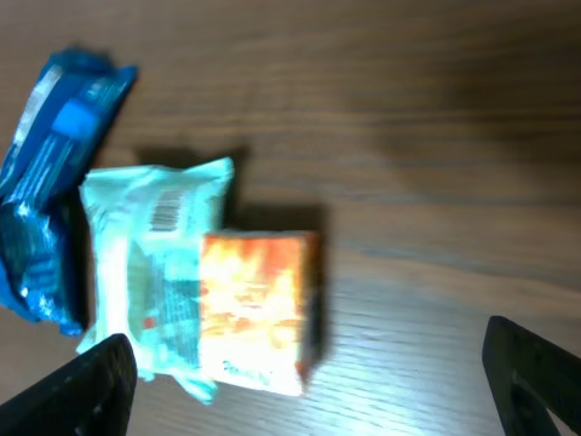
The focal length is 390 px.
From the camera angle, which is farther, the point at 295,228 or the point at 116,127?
the point at 116,127

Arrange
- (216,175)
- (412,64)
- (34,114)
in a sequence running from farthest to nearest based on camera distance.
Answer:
(34,114)
(216,175)
(412,64)

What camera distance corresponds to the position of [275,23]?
7.82 inches

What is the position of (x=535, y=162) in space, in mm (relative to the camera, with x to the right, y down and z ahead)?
(100, -22, 157)

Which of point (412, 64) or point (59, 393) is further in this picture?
point (412, 64)

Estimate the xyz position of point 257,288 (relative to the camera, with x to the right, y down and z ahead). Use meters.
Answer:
(-0.015, 0.032, 0.176)

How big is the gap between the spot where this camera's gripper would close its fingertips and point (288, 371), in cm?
8.5

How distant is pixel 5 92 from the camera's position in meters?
0.281

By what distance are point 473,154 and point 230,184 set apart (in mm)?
121

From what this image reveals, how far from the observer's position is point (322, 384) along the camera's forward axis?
198mm

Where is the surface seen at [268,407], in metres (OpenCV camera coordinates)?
(-0.012, 0.102, 0.211)

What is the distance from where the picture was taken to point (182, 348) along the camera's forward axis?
193mm

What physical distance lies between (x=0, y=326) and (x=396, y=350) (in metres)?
0.291

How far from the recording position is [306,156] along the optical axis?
0.196m

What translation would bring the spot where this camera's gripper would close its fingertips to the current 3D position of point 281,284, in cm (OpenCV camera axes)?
(-0.6, -0.6, 7.7)

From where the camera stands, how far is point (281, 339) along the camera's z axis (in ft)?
0.568

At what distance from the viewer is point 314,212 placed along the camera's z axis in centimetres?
19.6

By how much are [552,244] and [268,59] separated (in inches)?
6.13

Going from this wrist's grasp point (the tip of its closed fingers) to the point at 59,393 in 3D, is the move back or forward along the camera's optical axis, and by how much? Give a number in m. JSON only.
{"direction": "back", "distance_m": 0.026}

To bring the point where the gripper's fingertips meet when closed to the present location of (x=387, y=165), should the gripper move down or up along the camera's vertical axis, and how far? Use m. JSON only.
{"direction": "up", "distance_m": 0.059}

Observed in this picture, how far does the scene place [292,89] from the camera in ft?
0.646

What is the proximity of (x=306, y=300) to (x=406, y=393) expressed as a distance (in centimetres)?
6.4

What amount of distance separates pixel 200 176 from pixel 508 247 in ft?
0.477

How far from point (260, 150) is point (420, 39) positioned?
92mm

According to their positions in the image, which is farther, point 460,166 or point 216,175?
point 216,175

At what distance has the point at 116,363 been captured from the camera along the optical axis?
0.089 meters

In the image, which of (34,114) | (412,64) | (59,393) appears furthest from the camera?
(34,114)
